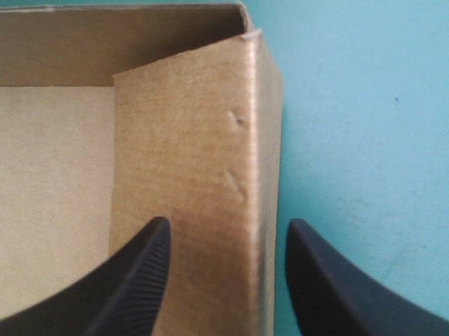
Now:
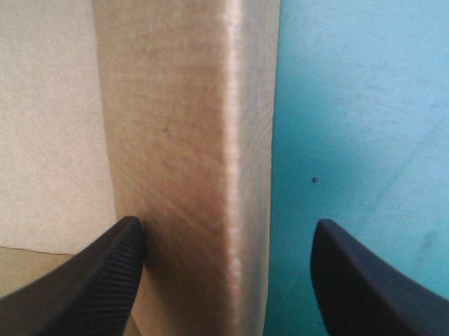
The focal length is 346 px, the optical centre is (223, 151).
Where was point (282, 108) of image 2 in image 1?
[283, 227]
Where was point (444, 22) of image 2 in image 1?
[401, 172]
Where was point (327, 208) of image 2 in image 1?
hidden
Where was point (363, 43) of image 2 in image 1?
[342, 182]
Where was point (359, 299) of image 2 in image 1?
on the gripper
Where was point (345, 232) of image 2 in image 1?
on the gripper
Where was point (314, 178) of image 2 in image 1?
hidden
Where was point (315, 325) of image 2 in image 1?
out of view
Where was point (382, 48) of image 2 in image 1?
[357, 187]
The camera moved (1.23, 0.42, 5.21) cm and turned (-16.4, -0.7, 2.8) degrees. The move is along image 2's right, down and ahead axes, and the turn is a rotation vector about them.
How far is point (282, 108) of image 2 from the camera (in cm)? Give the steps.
In image 1: (283, 227)
Lens distortion: small
Corrected for the turn = (283, 227) rotated by (16.4, 0.7, -2.8) degrees = (287, 124)
Parallax in y = 124 - 108 = 16 px
Pixels from centre = 124 - 151 = -27 px
Depth = (focal length * move down - pixels from centre * move ahead) / parallax = (346 * 0.42 - (-27) * 5.21) / 16 = (145.32 - (-140.67)) / 16 = 285.99 / 16 = 17.9 cm
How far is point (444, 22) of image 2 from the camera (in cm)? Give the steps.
In image 1: (401, 172)
Lens distortion: small
Corrected for the turn = (401, 172) rotated by (16.4, 0.7, -2.8) degrees = (410, 62)
Parallax in y = 62 - 22 = 40 px
Pixels from centre = 62 - 151 = -89 px
Depth = (focal length * move down - pixels from centre * move ahead) / parallax = (346 * 0.42 - (-89) * 5.21) / 40 = (145.32 - (-463.69)) / 40 = 609.01 / 40 = 15.2 cm
